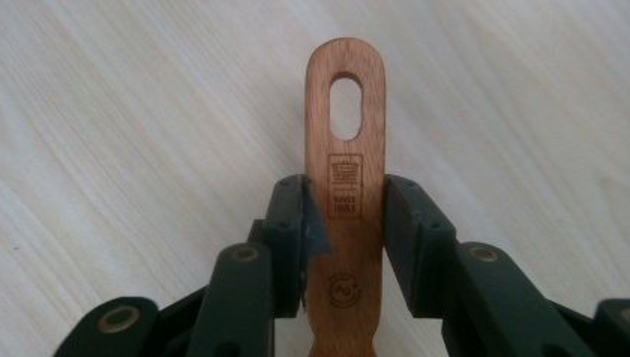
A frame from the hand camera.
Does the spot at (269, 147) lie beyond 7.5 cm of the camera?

yes

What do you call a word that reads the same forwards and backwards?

A word that reads the same in both directions is called a palindrome.

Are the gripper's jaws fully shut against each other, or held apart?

Held apart, partly open

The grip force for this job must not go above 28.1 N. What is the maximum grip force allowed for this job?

28.1 N

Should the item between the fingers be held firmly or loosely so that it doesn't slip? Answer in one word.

Firmly

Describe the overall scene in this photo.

Two dark gripper fingers reach in from the bottom of the view, on either side of a flat piece of brown wood with a rounded end. The wood has an elongated hole and some dark markings on it. Behind it is a pale surface with a light wood grain pattern.

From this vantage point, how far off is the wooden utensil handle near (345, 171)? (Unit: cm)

9.4

